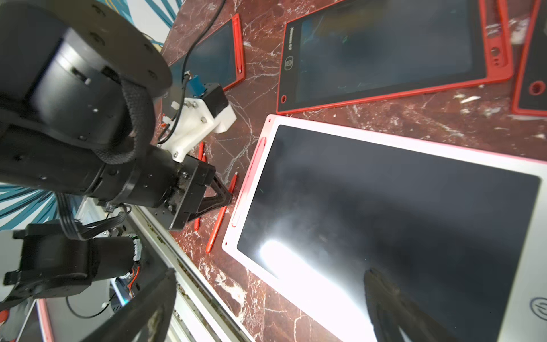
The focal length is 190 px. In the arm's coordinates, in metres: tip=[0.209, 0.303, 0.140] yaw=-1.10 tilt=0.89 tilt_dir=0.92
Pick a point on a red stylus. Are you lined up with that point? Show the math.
Red stylus: pixel (232, 183)
Spot straight below the gripper: (326, 255)
Gap right in the image ≈ -0.129 m
Gap up in the image ≈ 0.086 m
Image right, in the arm's axes = (cos(yaw), sin(yaw)) = (cos(-1.10), sin(-1.10)) = (0.454, -0.891)
Image up, in the arm's axes = (-sin(yaw), cos(yaw)) = (0.891, 0.454)
Move = gap right · image right + gap up · image up = -0.129 · (0.454, -0.891) + 0.086 · (0.891, 0.454) = (0.018, 0.154) m
Goal = tip + move = (0.209, 0.303) + (0.018, 0.154) = (0.227, 0.457) m
Length of the move = √(0.018² + 0.154²) = 0.155 m
Lined up (within 0.02 m)? 0.155 ≥ 0.02, so no
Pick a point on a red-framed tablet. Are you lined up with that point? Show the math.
Red-framed tablet: pixel (365, 50)
Spot straight below the gripper: (326, 255)
Gap right in the image ≈ 0.066 m
Gap up in the image ≈ 0.212 m
Image right, in the arm's axes = (cos(yaw), sin(yaw)) = (cos(-1.10), sin(-1.10)) = (0.454, -0.891)
Image up, in the arm's axes = (-sin(yaw), cos(yaw)) = (0.891, 0.454)
Move = gap right · image right + gap up · image up = 0.066 · (0.454, -0.891) + 0.212 · (0.891, 0.454) = (0.219, 0.037) m
Goal = tip + move = (0.209, 0.303) + (0.219, 0.037) = (0.428, 0.340) m
Length of the move = √(0.219² + 0.037²) = 0.222 m
Lined up (within 0.02 m)? 0.222 ≥ 0.02, so no
